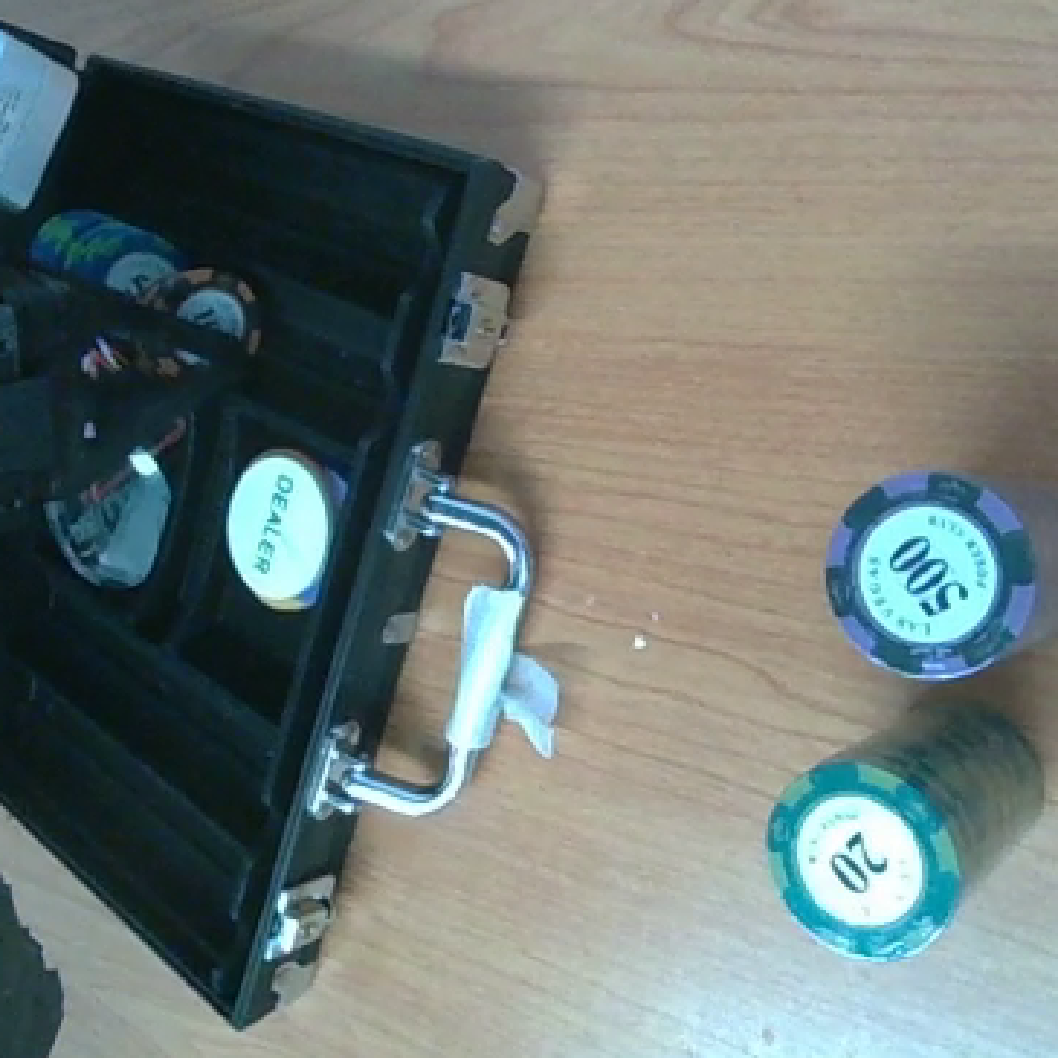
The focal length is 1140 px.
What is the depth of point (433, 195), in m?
0.347
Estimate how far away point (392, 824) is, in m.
0.386
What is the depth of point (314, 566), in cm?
36.9
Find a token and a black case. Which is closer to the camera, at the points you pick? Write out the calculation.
Token: pixel (955, 572), depth ≈ 21.3 cm
Black case: pixel (163, 723), depth ≈ 43.0 cm
Depths: 21.3 < 43.0
Answer: token
